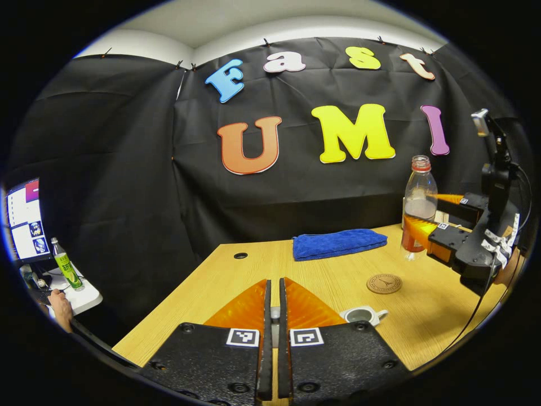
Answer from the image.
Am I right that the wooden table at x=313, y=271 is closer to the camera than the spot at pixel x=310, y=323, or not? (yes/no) no
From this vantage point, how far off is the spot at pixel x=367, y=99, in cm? approximately 59.8 centimetres
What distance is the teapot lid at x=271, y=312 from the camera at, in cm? approximately 9.1 centimetres
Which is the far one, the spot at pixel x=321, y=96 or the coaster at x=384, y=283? the spot at pixel x=321, y=96
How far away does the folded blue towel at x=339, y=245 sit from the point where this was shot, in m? approximately 0.541 metres
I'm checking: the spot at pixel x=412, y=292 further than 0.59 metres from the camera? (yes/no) no
